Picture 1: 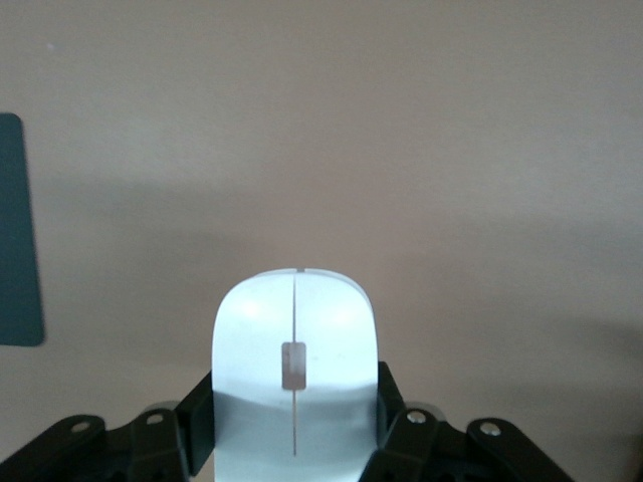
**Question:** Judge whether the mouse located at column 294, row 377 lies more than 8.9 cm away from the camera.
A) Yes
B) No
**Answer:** A)

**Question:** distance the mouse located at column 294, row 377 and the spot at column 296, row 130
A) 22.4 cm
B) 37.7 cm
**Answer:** A)

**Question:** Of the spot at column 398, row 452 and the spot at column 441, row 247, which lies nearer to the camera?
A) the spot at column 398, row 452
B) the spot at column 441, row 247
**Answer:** A)

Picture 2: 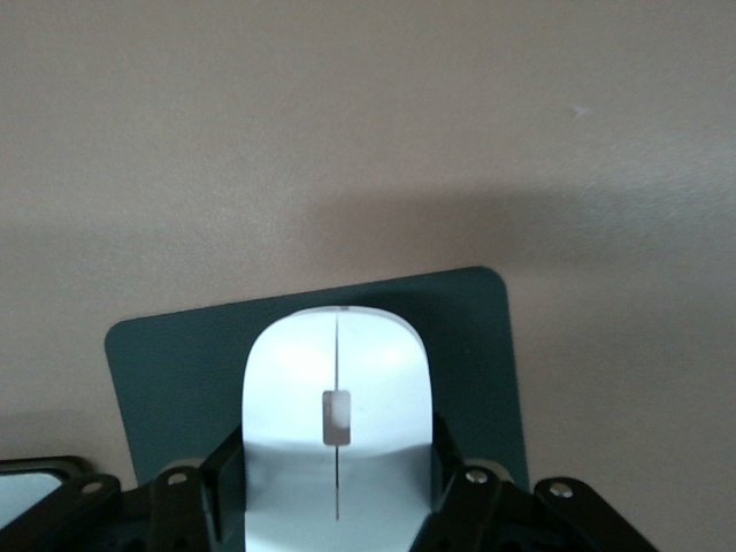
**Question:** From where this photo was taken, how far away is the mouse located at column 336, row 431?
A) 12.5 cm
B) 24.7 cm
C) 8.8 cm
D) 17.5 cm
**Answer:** A)

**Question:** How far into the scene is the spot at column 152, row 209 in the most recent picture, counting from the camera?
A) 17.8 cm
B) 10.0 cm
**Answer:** A)

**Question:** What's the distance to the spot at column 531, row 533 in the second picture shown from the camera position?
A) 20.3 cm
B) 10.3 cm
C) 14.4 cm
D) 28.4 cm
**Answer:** B)

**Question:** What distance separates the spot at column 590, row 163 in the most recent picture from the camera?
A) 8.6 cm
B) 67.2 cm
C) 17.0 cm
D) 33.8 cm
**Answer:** C)

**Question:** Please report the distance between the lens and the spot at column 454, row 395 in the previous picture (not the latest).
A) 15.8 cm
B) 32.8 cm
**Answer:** B)

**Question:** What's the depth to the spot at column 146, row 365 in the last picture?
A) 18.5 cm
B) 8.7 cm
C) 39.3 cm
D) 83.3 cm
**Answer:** A)

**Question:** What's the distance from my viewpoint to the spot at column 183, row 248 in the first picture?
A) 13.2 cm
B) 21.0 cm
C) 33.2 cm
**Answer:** C)

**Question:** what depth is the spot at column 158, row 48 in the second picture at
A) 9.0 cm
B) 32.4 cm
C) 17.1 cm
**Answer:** C)

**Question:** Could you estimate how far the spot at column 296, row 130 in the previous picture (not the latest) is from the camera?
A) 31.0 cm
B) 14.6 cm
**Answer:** A)

